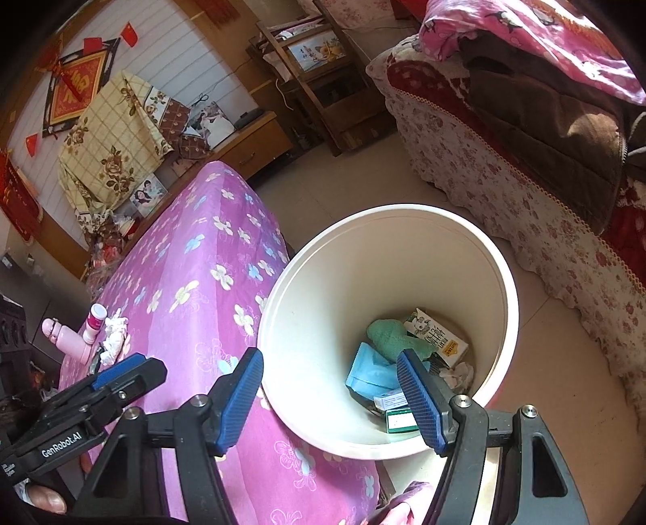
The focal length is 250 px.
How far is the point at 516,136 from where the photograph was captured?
0.711ft

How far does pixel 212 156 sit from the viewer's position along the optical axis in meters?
1.150

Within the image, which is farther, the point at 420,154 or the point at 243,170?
the point at 243,170

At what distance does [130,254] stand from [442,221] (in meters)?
0.897

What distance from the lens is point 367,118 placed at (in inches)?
41.66

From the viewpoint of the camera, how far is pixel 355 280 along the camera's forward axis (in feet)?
1.170

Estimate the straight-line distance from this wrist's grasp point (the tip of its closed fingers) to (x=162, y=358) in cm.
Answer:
17.2

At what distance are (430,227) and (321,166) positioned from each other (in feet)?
3.857

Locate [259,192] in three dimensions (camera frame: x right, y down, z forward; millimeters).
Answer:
(-423, -575, 1435)

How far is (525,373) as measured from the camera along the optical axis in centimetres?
37.2

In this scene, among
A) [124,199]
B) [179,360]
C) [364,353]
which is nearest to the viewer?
[179,360]

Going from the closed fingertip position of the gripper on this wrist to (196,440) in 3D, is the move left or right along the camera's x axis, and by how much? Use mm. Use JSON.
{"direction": "left", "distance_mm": 39}

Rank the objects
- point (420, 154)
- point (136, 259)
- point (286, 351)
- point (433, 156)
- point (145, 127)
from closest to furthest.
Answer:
1. point (286, 351)
2. point (136, 259)
3. point (433, 156)
4. point (420, 154)
5. point (145, 127)

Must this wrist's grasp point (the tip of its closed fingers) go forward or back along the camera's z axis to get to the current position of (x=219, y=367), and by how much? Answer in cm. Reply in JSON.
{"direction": "forward", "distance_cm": 5.7}

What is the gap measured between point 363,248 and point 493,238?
0.465 meters

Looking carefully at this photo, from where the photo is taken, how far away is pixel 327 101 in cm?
104.1

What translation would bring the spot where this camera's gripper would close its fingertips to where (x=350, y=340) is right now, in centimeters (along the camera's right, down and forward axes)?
(3.8, 5.8, 28.4)

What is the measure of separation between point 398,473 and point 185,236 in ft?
1.936

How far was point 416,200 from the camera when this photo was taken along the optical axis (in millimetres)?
777

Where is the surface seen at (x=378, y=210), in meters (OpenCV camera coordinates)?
(0.060, -0.087, 0.277)

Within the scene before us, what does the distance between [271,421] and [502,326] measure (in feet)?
0.724

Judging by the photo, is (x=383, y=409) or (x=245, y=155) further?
(x=245, y=155)

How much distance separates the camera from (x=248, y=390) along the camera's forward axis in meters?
0.093

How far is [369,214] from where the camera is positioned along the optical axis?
0.281 metres

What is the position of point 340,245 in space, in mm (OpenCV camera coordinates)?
(16, -50, 312)

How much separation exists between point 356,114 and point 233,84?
85.7cm

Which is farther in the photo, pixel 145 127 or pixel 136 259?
pixel 145 127
